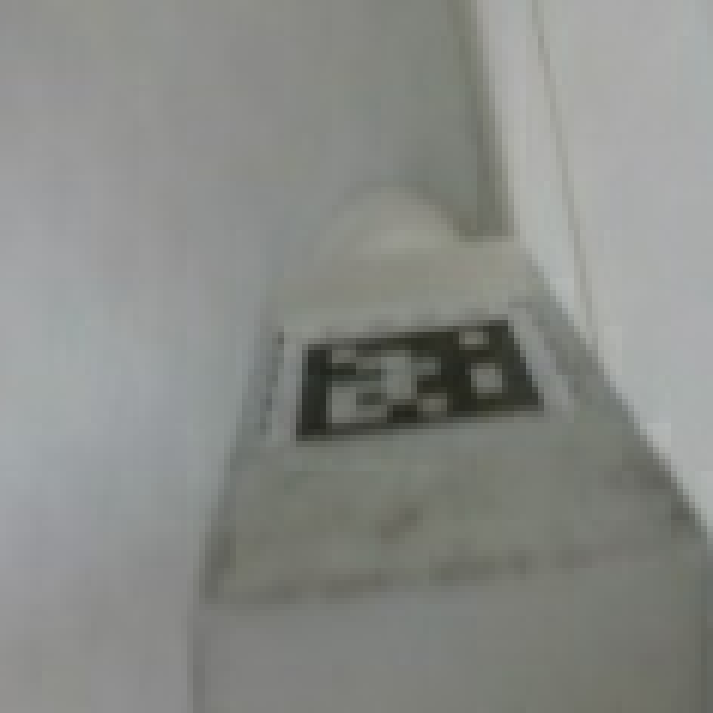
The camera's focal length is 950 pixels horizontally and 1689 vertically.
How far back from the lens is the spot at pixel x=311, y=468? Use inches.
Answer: 3 inches
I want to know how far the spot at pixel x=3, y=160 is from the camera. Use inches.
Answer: 6 inches
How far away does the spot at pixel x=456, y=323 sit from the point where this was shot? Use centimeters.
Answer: 9 centimeters
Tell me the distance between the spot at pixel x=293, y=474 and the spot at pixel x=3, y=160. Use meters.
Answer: 0.09 meters
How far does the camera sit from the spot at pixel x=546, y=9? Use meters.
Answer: 0.11 meters
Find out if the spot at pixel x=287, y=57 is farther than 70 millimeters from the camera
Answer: Yes
